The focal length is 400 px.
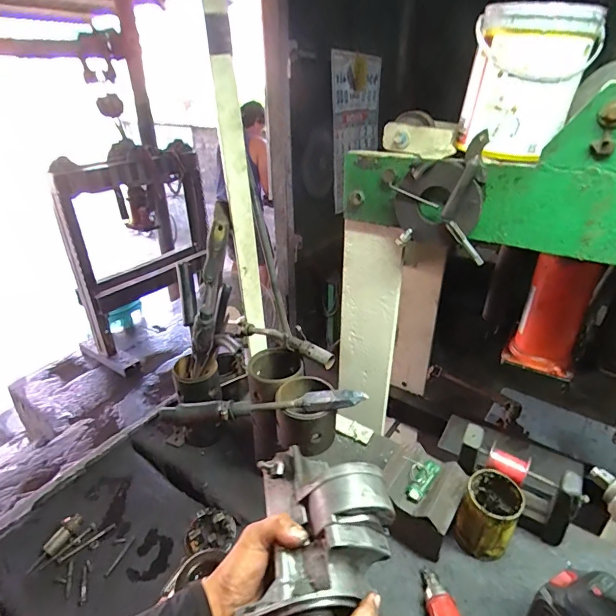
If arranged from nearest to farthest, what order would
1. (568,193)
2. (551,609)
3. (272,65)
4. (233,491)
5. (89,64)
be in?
(551,609) < (568,193) < (233,491) < (272,65) < (89,64)

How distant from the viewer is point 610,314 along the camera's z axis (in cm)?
235.6

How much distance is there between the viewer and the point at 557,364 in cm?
77.9

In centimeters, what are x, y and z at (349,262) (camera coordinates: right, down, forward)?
(8.6, -9.4, 83.1)

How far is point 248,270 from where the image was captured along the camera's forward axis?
749 millimetres

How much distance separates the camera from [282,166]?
208.0cm

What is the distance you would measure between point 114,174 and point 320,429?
8.356 ft

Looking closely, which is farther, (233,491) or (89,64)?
(89,64)

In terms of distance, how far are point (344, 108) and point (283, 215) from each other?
66.7cm

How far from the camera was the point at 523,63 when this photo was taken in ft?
1.92

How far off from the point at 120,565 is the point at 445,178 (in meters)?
0.78

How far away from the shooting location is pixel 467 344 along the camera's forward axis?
2416 millimetres

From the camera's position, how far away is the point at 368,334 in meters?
0.89

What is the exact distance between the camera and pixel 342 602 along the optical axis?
35.9cm

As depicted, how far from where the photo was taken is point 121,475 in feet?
2.49

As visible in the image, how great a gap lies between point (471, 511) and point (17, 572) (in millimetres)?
678

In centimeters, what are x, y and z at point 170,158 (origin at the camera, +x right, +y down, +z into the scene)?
(-87.0, -95.1, 255.0)

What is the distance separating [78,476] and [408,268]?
0.88 metres

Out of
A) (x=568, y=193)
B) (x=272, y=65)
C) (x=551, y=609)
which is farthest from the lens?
(x=272, y=65)

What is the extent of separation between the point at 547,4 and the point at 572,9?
0.03 m

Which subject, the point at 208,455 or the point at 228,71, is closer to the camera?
the point at 228,71

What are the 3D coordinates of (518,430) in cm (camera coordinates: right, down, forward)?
(67.1, 39.0, 128.2)

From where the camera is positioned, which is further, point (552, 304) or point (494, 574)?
point (552, 304)
